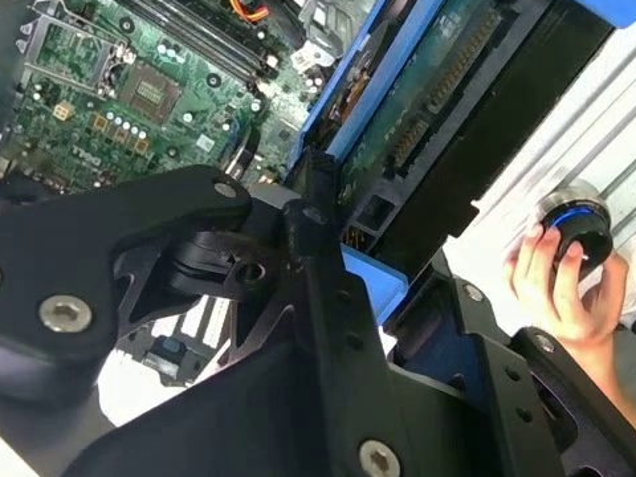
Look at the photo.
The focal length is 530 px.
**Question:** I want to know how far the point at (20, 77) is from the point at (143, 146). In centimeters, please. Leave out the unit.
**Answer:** 10.8

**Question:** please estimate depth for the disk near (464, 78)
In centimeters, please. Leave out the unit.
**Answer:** 10.6

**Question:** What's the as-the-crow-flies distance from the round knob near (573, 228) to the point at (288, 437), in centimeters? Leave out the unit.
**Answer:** 44.3

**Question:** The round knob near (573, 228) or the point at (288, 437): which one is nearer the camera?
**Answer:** point at (288, 437)

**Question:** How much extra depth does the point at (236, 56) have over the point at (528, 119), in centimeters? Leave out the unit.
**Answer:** 29.7

